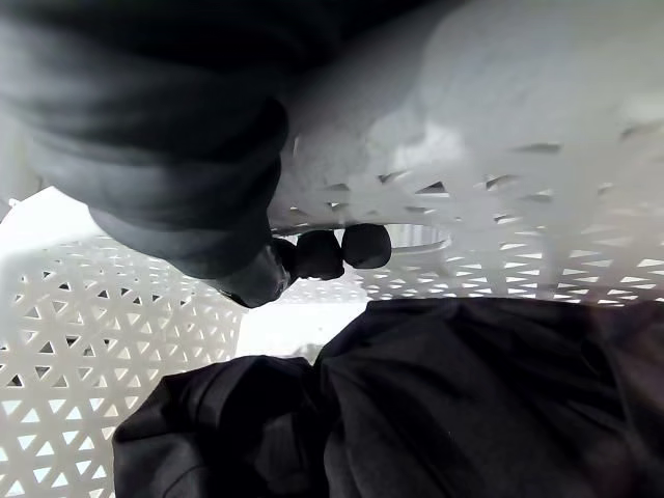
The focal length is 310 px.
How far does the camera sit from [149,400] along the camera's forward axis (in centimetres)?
14.8

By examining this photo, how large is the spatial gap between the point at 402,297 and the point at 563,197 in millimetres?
120

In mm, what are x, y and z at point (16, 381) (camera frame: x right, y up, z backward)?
(-153, -60, -152)

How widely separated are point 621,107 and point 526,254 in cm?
6.5

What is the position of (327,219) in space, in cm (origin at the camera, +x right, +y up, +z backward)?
(0.1, 1.4, -10.4)

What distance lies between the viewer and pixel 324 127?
0.212 ft

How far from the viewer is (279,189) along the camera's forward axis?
3.51 inches

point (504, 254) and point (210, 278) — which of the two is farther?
point (504, 254)

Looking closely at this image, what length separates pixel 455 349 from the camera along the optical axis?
0.481 feet

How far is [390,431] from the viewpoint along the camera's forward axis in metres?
0.125

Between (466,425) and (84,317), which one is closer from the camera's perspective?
(466,425)

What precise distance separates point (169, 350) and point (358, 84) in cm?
22.9

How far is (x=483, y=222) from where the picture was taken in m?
0.092

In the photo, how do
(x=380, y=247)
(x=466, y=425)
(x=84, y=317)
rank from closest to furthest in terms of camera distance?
(x=380, y=247) → (x=466, y=425) → (x=84, y=317)

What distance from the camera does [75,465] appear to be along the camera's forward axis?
0.538 feet

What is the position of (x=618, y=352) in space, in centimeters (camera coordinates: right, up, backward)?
(12.6, -3.9, -13.2)

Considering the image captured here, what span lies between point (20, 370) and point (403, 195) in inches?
7.87

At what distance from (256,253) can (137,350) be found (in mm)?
169

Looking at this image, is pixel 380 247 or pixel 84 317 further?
pixel 84 317

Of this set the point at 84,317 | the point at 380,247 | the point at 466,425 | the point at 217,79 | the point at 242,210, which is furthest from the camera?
the point at 84,317

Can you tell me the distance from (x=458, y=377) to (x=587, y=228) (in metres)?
0.081

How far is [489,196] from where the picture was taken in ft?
0.260

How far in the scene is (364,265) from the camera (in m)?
0.105
